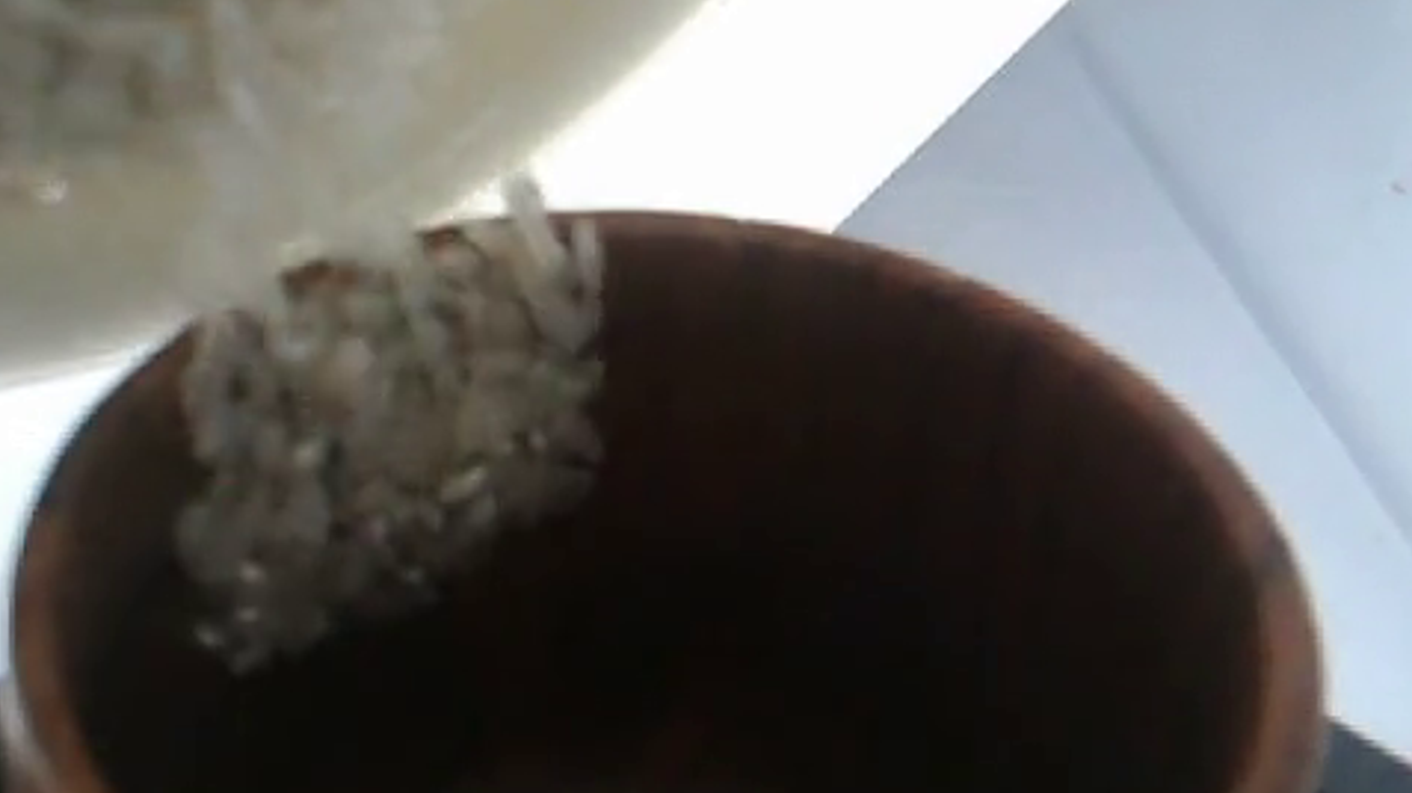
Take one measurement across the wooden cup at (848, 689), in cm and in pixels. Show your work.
Actual span ≈ 7.1 cm
Opposite edges: (10, 689), (1321, 689)
Span in pixels = 1321 - 10 = 1311 px
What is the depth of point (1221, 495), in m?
0.091
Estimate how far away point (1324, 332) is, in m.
0.497
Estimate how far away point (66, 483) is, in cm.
8.9
